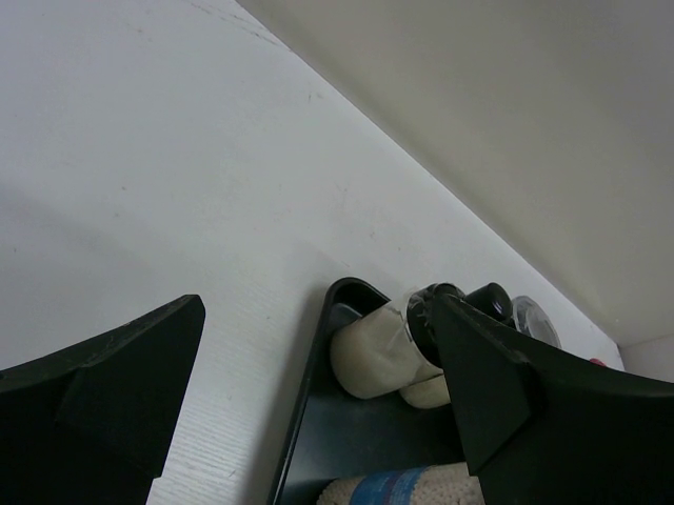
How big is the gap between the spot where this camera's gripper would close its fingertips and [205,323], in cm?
15.9

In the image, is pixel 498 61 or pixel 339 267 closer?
pixel 339 267

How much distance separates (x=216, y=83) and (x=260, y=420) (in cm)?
31.8

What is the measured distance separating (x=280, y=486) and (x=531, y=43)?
55.2cm

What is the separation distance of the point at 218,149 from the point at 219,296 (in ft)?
0.466

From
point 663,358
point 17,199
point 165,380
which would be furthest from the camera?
point 663,358

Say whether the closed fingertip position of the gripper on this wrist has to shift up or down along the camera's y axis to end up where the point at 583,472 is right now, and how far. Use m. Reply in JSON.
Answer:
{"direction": "down", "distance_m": 0.017}

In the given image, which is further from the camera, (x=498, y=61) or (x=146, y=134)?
(x=498, y=61)

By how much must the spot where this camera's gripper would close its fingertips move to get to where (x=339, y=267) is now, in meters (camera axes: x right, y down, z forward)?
(0.015, -0.007, 0.249)

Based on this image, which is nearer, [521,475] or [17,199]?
[521,475]

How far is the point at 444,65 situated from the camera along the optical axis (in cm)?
54.0

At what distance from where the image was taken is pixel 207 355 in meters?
0.274

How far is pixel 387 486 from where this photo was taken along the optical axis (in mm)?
236

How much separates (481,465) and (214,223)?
0.271 m

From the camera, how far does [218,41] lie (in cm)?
43.9

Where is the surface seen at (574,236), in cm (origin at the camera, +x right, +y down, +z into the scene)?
(42.2, -3.8, 70.0)

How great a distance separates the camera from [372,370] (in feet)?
1.008

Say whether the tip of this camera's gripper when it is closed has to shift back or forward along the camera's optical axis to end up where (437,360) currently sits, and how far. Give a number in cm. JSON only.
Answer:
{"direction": "forward", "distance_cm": 12.6}

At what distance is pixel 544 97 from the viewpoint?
0.544 metres

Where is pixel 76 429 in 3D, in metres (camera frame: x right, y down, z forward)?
(-0.048, 0.032, 0.077)

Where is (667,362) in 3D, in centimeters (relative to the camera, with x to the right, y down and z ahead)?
(68.1, 21.0, 81.9)

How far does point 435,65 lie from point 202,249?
41.6 cm

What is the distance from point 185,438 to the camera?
0.242m

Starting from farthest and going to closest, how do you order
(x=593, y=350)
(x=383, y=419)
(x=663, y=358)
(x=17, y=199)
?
(x=663, y=358) > (x=593, y=350) > (x=383, y=419) > (x=17, y=199)

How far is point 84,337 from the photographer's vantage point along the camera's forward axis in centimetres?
23.2

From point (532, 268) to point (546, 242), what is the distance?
0.052 m

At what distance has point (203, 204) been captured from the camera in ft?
1.076
